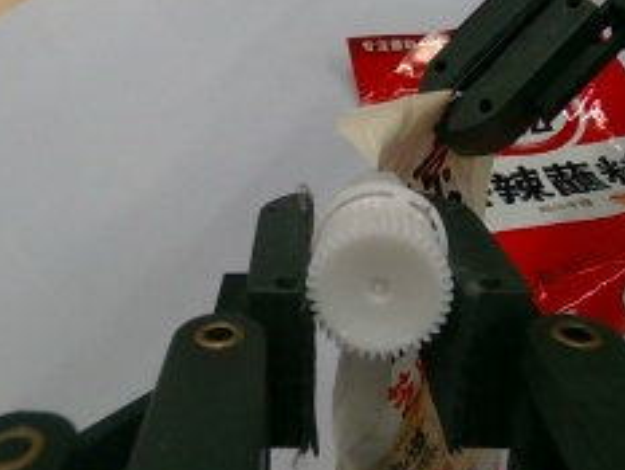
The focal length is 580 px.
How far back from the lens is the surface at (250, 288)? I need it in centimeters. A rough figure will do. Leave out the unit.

8

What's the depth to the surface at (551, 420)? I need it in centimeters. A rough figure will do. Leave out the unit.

6

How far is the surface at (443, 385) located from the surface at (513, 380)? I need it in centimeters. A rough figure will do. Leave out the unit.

1

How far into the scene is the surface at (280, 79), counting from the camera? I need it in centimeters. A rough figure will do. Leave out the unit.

36

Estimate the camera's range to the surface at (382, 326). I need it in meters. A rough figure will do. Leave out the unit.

0.08

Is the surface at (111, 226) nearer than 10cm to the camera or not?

No.

